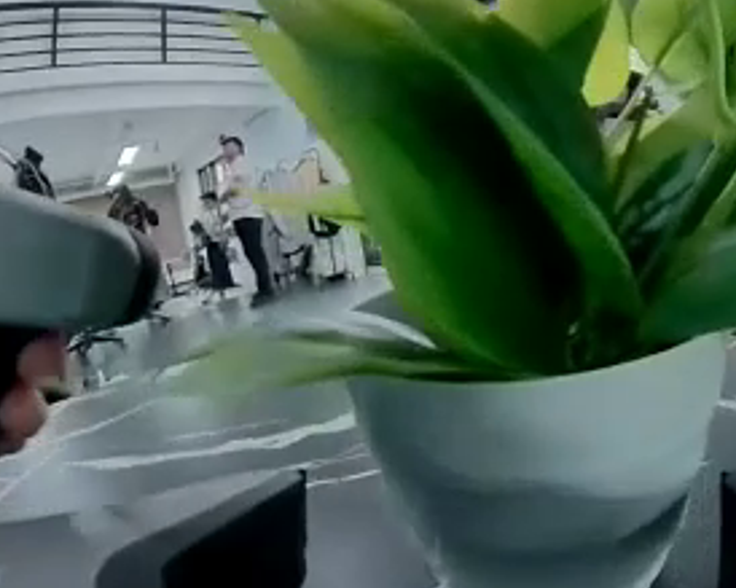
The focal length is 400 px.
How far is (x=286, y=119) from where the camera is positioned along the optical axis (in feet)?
16.77

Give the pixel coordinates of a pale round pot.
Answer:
(535, 476)

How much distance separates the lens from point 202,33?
466.9 cm

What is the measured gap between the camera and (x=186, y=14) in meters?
4.52

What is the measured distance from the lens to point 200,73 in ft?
15.37
